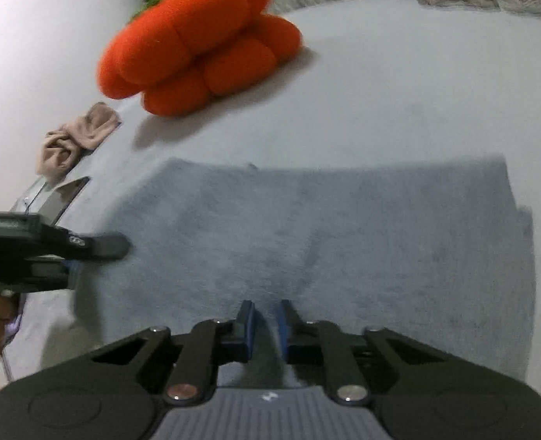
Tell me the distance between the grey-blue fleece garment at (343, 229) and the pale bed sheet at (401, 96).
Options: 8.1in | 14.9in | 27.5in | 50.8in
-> 8.1in
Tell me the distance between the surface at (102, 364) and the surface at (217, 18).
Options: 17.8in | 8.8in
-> 17.8in
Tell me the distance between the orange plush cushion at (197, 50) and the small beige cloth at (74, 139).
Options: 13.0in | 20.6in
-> 20.6in
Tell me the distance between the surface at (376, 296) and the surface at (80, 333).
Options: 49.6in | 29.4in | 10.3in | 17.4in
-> 10.3in
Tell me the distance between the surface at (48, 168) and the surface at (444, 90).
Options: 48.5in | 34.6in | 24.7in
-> 34.6in
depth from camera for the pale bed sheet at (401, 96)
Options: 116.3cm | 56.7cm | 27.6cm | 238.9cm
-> 27.6cm
